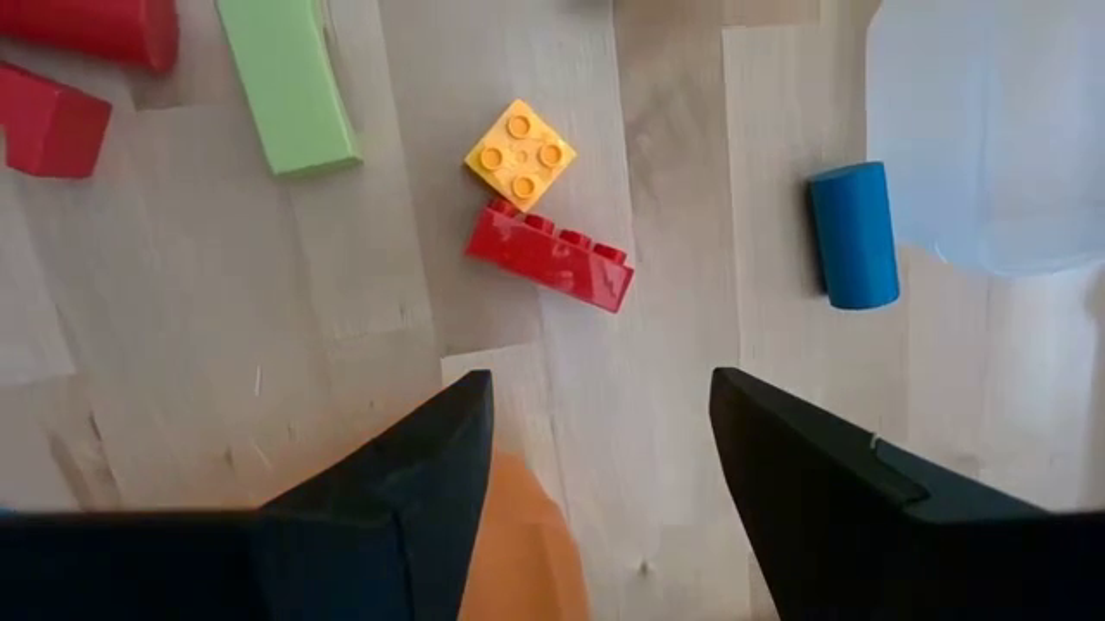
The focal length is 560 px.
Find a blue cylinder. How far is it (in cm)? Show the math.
Pixel: (855, 233)
Opposite edges: (843, 168), (861, 309)
Apparent span = √((861 − 843)² + (309 − 168)²) = 142 px
True span ≈ 6.3 cm
Depth = focal length × true span ÷ apparent span = 560 × 6.3 ÷ 142 = 24.8 cm
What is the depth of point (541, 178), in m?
0.221
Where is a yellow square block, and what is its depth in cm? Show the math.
Pixel: (520, 157)
Opposite edges: (492, 188), (548, 125)
Apparent span = √((548 − 492)² + (188 − 125)²) = 84 px
True span ≈ 3.3 cm
Depth = focal length × true span ÷ apparent span = 560 × 3.3 ÷ 84 = 22.0 cm
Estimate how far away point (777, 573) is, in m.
0.086
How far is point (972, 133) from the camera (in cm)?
27.0
